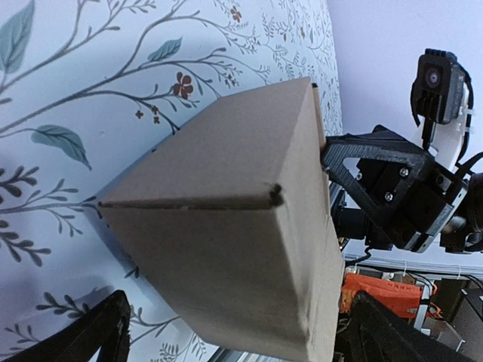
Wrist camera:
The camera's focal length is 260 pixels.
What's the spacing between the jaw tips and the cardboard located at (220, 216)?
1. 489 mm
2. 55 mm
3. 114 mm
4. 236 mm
2
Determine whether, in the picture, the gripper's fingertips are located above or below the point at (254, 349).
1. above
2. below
1
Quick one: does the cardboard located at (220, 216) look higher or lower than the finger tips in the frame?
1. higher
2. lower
1
